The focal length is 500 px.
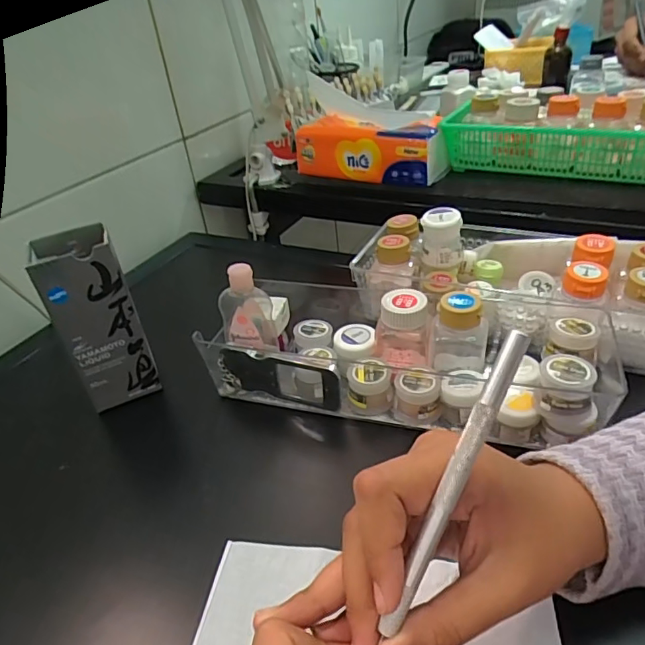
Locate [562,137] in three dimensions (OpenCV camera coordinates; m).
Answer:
(0.241, -0.186, 0.507)

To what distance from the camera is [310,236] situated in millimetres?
854

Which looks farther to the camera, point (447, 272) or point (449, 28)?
point (449, 28)

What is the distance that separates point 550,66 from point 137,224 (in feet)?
2.441

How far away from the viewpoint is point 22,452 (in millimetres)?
511

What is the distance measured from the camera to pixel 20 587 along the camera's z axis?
0.508 meters

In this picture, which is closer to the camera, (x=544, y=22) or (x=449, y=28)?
(x=544, y=22)

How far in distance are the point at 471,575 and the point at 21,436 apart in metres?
0.483

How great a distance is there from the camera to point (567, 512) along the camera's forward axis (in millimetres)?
207

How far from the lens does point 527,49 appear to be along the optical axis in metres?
0.910

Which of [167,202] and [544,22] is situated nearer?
[167,202]

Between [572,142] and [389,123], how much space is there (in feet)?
0.623

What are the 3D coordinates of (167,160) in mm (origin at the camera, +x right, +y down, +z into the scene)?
(-205, -214, 667)

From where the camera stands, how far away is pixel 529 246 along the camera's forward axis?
457mm

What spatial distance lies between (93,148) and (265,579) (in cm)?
70.5

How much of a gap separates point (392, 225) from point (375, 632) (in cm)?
36.7

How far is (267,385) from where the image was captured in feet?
1.297

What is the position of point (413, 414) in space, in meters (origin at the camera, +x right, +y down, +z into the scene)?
(0.065, 0.066, 0.362)

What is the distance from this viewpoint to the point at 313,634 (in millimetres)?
187

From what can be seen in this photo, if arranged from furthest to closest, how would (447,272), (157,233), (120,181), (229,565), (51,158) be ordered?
(51,158) > (157,233) > (120,181) > (447,272) > (229,565)

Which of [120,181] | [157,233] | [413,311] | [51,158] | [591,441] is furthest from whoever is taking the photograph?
[51,158]

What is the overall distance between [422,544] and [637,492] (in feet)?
0.373

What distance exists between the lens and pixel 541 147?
531 mm
